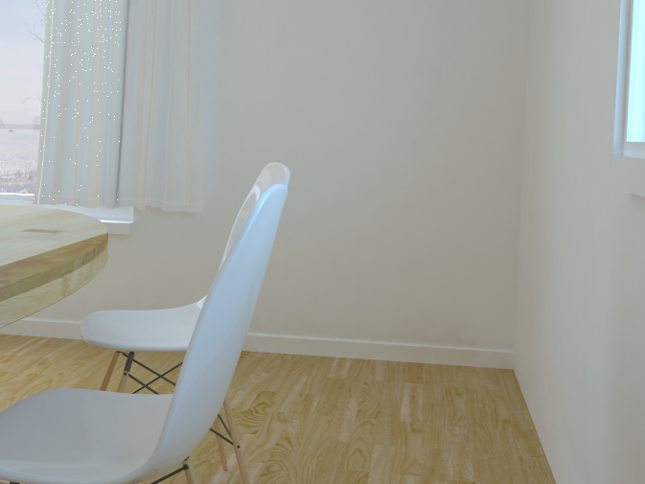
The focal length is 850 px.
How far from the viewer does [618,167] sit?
1616 mm

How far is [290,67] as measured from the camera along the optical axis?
3651 millimetres

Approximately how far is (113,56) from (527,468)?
2.35 meters

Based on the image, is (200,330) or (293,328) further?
(293,328)

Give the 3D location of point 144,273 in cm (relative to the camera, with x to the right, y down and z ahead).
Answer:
(-80, 14, 385)

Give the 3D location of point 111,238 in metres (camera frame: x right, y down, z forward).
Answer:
(-0.95, -0.02, 3.85)

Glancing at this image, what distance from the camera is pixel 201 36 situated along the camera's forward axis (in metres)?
3.62

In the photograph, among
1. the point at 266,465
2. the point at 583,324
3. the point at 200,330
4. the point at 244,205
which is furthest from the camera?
the point at 266,465

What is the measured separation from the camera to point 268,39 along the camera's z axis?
3649 millimetres

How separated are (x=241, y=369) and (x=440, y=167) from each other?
119cm

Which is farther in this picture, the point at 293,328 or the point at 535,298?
the point at 293,328

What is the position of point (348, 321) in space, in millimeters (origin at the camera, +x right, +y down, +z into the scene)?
(113, 345, 3764)

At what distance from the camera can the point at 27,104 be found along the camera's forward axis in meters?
3.91

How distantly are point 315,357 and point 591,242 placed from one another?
187 cm

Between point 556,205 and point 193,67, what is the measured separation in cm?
173

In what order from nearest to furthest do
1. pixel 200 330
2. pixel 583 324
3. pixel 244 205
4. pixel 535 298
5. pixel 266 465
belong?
pixel 200 330 < pixel 583 324 < pixel 244 205 < pixel 266 465 < pixel 535 298

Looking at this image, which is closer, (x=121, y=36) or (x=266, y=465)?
(x=266, y=465)

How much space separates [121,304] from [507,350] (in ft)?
5.65

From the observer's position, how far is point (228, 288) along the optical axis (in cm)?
126

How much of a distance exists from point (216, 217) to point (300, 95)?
0.66 metres

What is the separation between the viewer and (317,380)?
343 centimetres

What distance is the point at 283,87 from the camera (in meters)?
3.67

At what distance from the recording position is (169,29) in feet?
11.9
